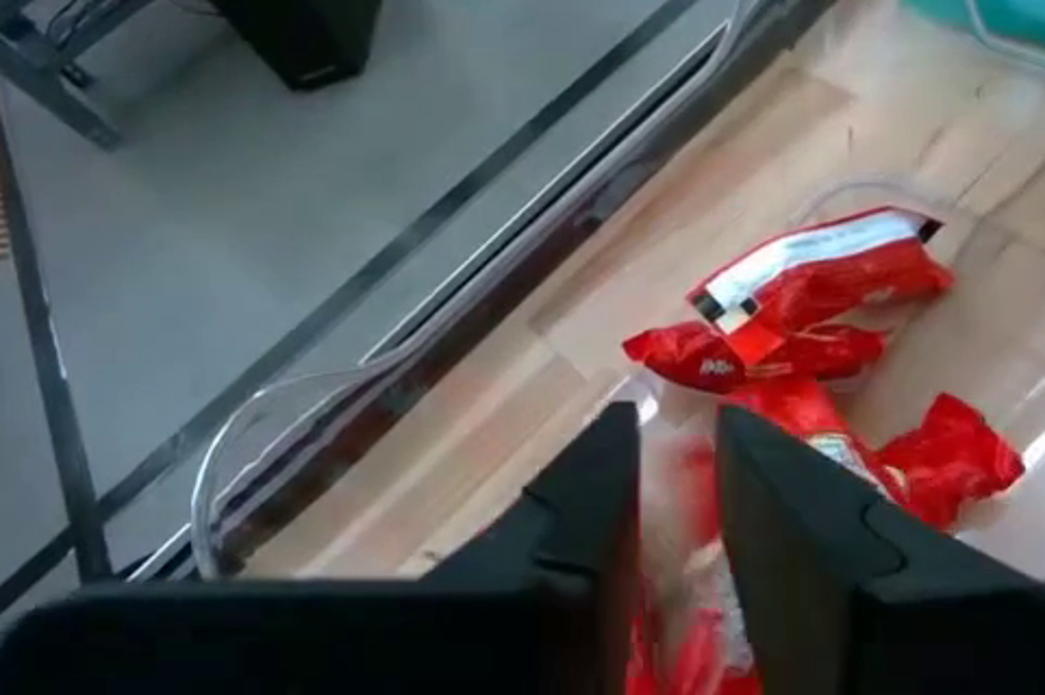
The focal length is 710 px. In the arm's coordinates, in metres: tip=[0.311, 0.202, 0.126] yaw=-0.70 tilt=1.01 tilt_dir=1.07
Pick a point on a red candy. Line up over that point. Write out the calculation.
Red candy: at (700, 652)
Spot straight below the gripper: (781, 616)
Gap right in the picture ≈ -0.020 m
Gap up in the picture ≈ -0.013 m
Picture right, in the arm's axes = (cos(yaw), sin(yaw)) = (cos(-0.70), sin(-0.70)) = (0.765, -0.644)
Picture up, in the arm's axes = (-sin(yaw), cos(yaw)) = (0.644, 0.765)
Move = gap right × picture right + gap up × picture up = -0.020 × (0.765, -0.644) + (-0.013) × (0.644, 0.765) = (-0.024, 0.003) m
Goal = tip + move = (0.311, 0.202) + (-0.024, 0.003) = (0.287, 0.205) m
Distance to move = √((-0.024)² + 0.003²) = 0.024 m
Already lined up (within 0.02 m)? 0.024 ≥ 0.02, so no
